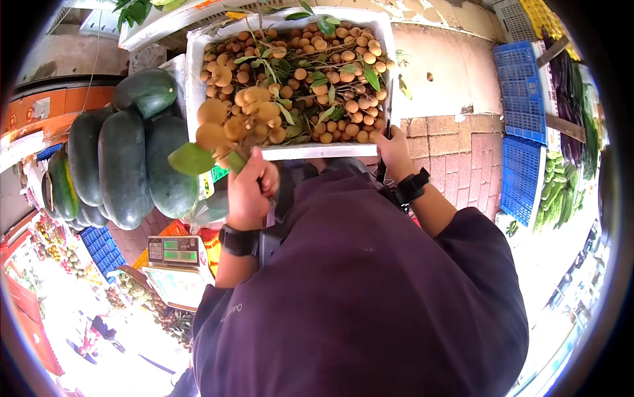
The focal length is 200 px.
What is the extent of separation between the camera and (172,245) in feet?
1.970

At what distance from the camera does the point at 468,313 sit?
8.7 centimetres

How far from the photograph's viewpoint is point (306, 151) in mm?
449

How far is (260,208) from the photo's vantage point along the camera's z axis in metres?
0.244

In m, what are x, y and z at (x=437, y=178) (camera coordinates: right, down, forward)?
(0.768, -0.107, 0.979)

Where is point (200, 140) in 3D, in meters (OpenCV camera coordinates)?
(-0.086, -0.047, 0.149)

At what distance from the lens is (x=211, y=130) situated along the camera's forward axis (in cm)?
15.3

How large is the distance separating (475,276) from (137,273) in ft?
4.604

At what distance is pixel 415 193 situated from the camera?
27.5 centimetres

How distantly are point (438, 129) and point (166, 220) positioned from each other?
68.78 inches

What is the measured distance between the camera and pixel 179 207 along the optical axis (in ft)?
1.464

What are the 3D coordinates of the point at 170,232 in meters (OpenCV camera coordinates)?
(-0.610, 0.161, 0.776)

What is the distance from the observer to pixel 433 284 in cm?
11.7

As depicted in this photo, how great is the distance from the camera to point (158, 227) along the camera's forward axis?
1.127m

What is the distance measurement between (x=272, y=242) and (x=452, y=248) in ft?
0.684
